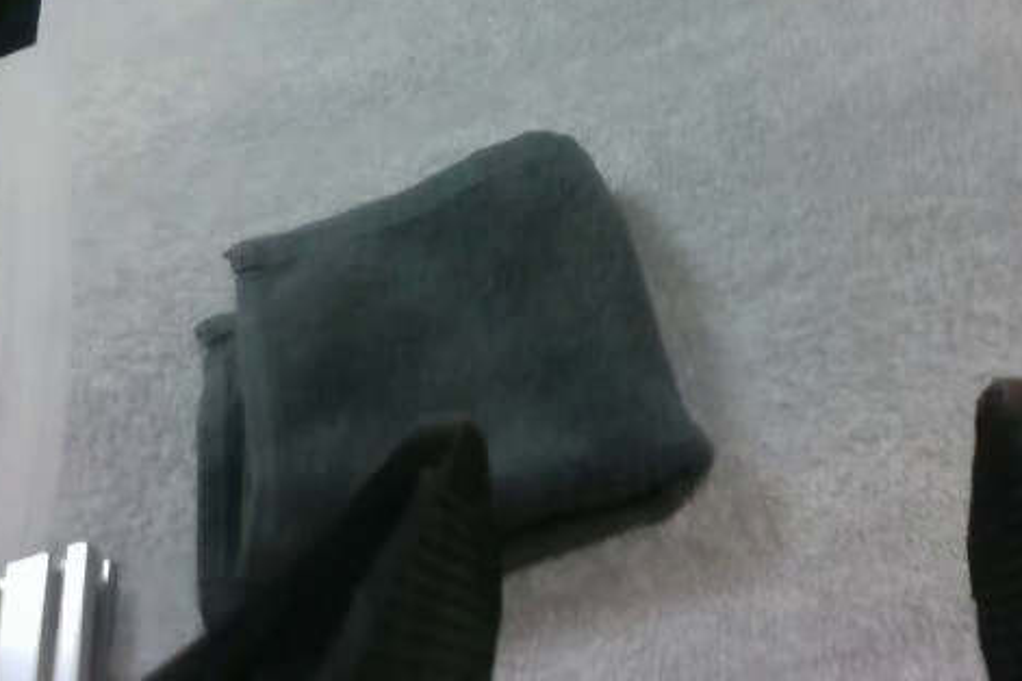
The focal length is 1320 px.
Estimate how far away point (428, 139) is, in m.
0.544
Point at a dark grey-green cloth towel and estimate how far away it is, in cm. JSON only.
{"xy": [480, 291], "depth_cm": 43.0}
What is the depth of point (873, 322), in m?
0.435
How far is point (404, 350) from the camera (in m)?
0.414
